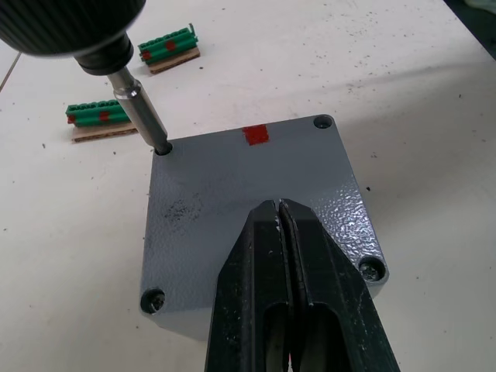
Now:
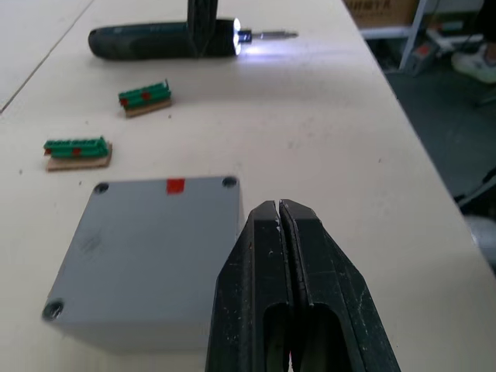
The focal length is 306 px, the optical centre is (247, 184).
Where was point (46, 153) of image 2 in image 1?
[70, 121]
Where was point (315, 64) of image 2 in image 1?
out of view
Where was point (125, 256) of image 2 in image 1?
[220, 225]
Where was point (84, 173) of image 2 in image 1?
[117, 139]
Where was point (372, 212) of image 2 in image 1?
[462, 151]
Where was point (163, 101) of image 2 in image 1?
[191, 50]
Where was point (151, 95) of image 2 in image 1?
[176, 44]
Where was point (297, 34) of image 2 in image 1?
out of view
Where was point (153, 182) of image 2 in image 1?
[227, 134]
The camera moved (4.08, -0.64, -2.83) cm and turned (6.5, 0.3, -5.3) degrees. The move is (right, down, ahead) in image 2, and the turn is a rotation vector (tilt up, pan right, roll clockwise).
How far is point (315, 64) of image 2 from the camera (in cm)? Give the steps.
In image 1: out of view, so can't triangulate
Estimated depth ≈ 33.3 cm
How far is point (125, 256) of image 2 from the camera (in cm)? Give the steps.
In image 1: (220, 225)
Lens distortion: small
Corrected for the turn = (220, 225) rotated by (-6.5, -0.3, 5.3) degrees = (212, 258)
Parallax in x = 212 − 125 = 87 px
Pixels from centre = 212 − 247 = -35 px
Depth = (focal length × move right − pixels from centre × move ahead) ÷ parallax = (306 × 4.08 − (-35) × (-2.83)) ÷ 87 = (1248.48 − 99.05) ÷ 87 = 1149.43 ÷ 87 = 13.2 cm
